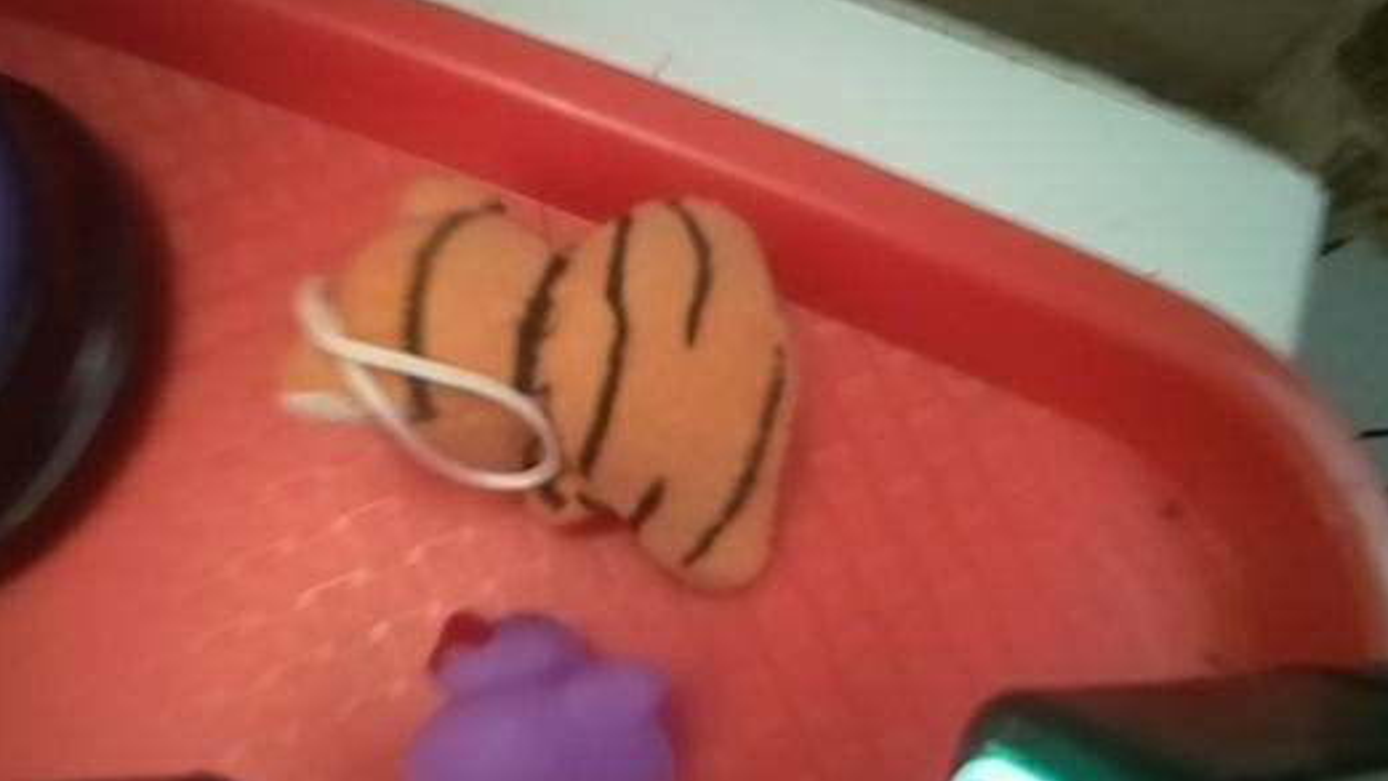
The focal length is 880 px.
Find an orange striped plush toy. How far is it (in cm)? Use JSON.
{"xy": [632, 350], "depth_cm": 9.5}
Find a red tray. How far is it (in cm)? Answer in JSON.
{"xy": [1058, 478], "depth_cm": 13.0}
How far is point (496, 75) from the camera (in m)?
0.12
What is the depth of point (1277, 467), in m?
0.12
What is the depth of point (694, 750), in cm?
12.2
